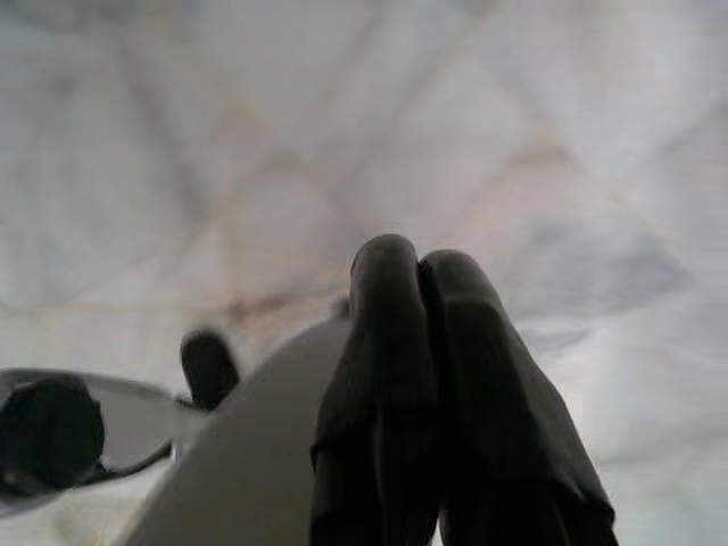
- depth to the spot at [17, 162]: 825 mm
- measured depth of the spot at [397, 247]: 87 mm
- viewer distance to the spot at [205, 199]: 670 mm
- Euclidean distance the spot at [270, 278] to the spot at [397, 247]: 579 mm
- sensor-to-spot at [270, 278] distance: 650 mm
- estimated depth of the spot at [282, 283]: 646 mm
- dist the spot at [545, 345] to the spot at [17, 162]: 938 mm
